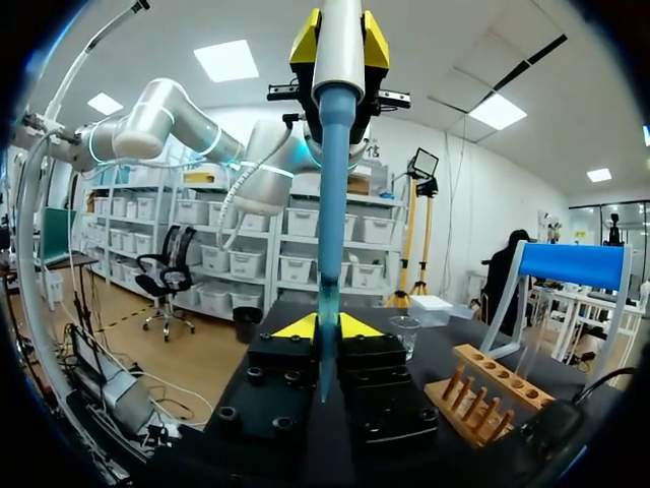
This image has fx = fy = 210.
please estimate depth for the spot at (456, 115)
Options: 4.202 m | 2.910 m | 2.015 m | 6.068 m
2.015 m
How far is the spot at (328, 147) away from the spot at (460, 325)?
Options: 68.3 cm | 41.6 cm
68.3 cm
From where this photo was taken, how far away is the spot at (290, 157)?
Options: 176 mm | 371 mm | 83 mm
371 mm
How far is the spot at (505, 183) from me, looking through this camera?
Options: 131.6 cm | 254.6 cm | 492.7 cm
254.6 cm
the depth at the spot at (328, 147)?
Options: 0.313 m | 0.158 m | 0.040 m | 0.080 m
0.080 m
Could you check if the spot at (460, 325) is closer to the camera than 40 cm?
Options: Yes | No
No
